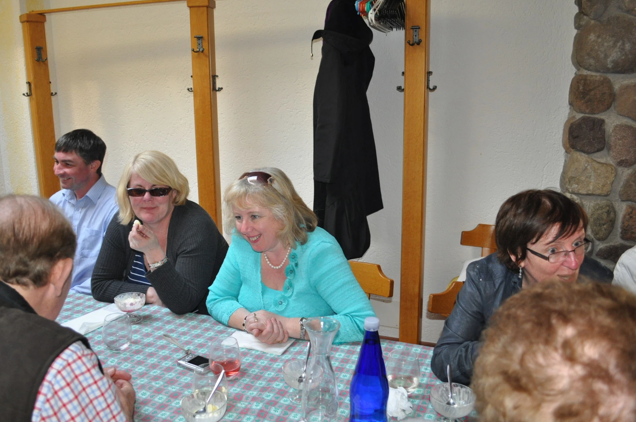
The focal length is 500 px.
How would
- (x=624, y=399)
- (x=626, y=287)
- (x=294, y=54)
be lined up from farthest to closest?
1. (x=294, y=54)
2. (x=626, y=287)
3. (x=624, y=399)

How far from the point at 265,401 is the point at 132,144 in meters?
3.12

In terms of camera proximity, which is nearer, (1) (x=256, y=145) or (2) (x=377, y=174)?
(2) (x=377, y=174)

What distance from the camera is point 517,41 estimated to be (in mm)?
3073

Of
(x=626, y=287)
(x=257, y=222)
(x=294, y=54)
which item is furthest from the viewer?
(x=294, y=54)

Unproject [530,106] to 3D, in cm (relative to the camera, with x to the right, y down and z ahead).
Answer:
(130, -65, 312)

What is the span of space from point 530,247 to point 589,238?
1565 millimetres

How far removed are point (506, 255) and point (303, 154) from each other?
2.11m

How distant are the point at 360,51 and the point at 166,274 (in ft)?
5.25

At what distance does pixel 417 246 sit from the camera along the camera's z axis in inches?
110

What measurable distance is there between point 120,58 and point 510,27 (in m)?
2.82

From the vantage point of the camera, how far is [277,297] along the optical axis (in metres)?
2.03

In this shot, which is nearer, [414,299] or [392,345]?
[392,345]

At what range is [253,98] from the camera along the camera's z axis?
11.8ft

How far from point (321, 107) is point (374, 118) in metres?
0.73

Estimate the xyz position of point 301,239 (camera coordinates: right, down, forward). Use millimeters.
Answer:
(-66, 115, 2044)

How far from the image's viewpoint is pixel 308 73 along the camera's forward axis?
11.3 ft

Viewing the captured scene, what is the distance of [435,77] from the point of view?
10.6ft

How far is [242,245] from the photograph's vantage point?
7.02 feet

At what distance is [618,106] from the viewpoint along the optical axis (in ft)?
8.92

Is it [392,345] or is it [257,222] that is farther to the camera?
[257,222]

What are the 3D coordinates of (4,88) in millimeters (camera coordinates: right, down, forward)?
(-2623, -1029, 4157)

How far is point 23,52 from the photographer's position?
4.06 meters
